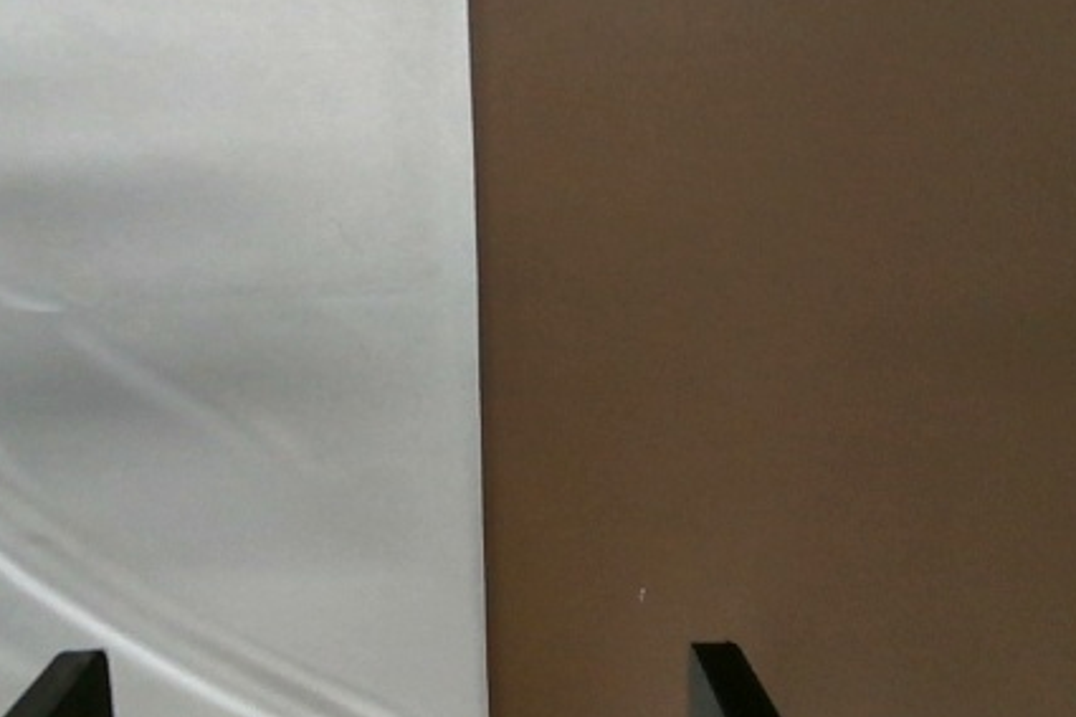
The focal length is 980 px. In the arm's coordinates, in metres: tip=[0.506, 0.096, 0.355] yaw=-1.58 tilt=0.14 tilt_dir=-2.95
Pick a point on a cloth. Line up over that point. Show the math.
Cloth: pixel (34, 325)
Where the gripper would land: (421, 246)
Offset right in the image ≈ -0.206 m
Offset up in the image ≈ -0.039 m
Image right, in the arm's axes = (cos(yaw), sin(yaw)) = (cos(-1.58), sin(-1.58)) = (-0.009, -1.000)
Image up, in the arm's axes = (-sin(yaw), cos(yaw)) = (1.000, -0.009)
Move = offset right · image right + offset up · image up = -0.206 · (-0.009, -1.000) + (-0.039) · (1.000, -0.009) = (-0.037, 0.206) m
Target = tip + move = (0.506, 0.096) + (-0.037, 0.206) = (0.469, 0.302) m
Length of the move = √((-0.037)² + 0.206²) = 0.209 m
Lined up before moving (within 0.02 m)? 0.209 ≥ 0.02, so no
